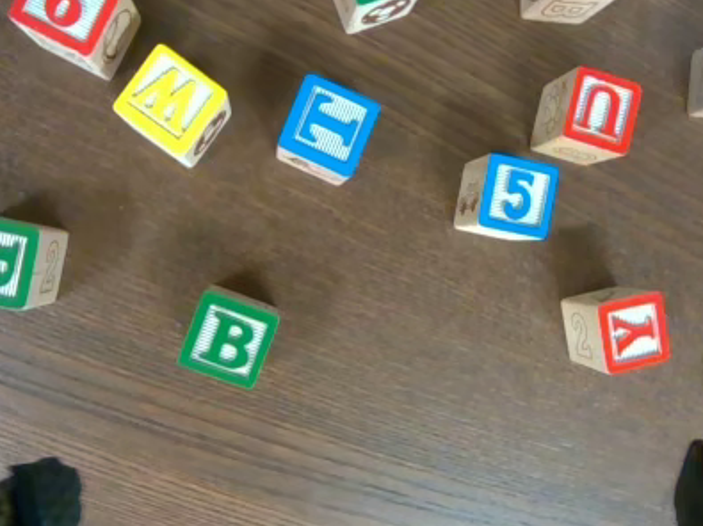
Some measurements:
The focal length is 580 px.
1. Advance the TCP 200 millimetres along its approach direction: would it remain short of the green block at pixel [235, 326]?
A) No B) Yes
A
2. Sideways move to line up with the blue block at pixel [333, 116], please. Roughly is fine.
left by 9 millimetres
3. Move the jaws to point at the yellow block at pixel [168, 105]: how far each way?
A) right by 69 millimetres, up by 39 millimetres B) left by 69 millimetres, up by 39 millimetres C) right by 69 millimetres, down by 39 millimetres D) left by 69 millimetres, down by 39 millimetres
B
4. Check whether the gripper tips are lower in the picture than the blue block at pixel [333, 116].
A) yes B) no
A
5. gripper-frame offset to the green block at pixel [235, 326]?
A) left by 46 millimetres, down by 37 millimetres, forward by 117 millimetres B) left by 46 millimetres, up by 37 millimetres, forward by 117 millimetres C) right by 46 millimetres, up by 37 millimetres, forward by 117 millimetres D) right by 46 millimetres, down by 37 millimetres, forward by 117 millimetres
A
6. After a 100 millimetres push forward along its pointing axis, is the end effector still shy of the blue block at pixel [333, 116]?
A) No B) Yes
B
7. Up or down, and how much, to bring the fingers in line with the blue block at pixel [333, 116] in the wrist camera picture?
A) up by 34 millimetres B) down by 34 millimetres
A
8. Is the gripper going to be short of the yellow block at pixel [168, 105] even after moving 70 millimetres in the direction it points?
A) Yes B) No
A
